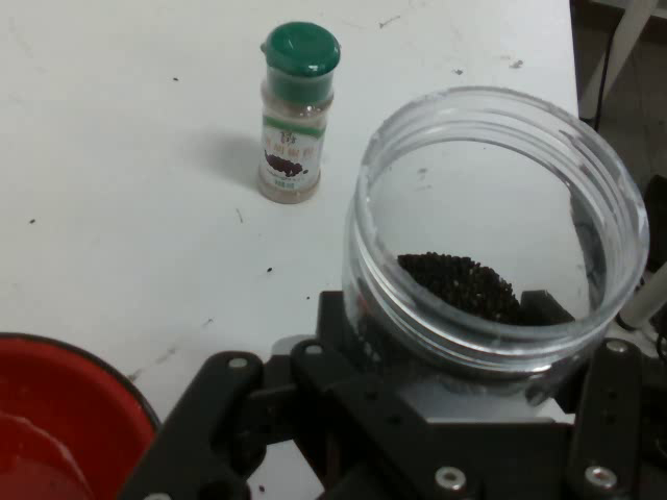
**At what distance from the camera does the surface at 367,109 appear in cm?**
43.2

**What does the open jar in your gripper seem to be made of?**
Clear plastic or glass

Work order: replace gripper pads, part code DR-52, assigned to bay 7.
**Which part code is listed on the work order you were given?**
DR-52

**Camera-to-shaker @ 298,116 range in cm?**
32.1

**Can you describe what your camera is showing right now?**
A black gripper is at an open, clear jar with small dark grains in it, above a white table with a green-capped seasoning bottle and part of a red bowl.

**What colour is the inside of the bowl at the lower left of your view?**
Red

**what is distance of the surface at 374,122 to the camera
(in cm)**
42.6

